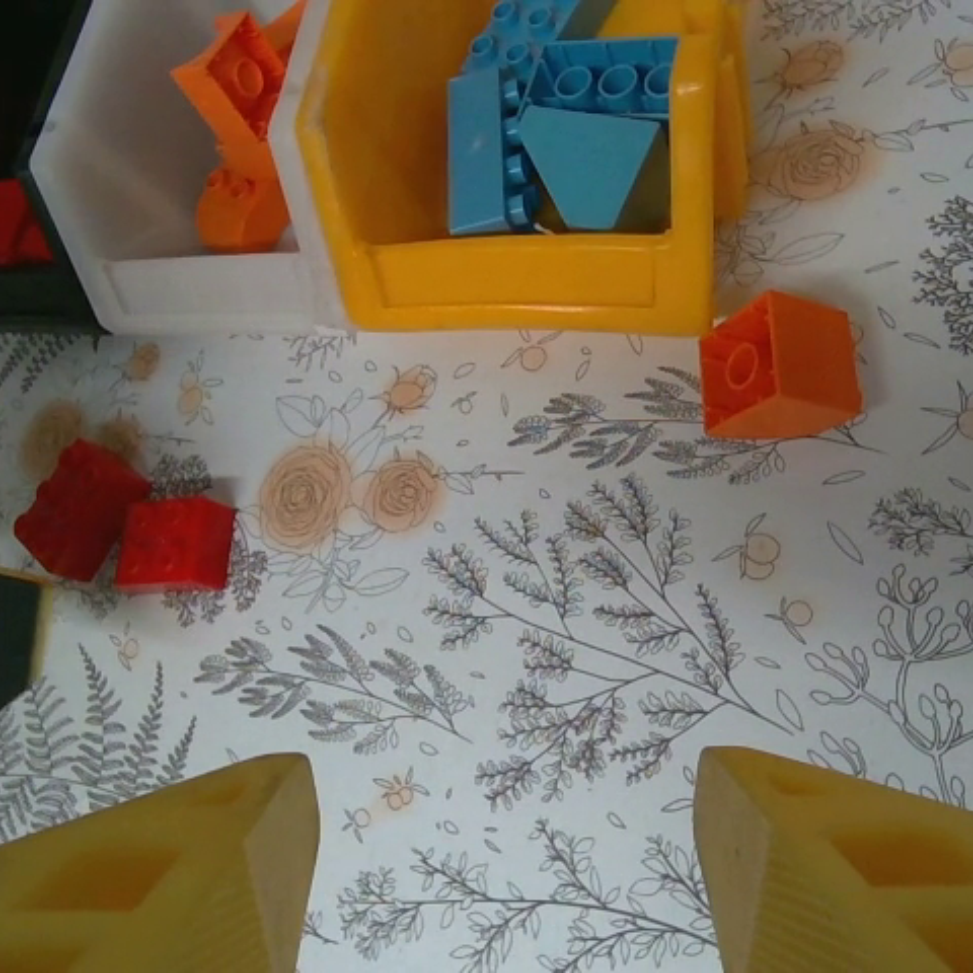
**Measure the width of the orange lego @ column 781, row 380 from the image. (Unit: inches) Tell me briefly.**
Maybe 1.6 inches.

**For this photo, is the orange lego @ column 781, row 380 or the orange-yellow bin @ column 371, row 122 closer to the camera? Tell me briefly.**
It looks like the orange lego is nearer.

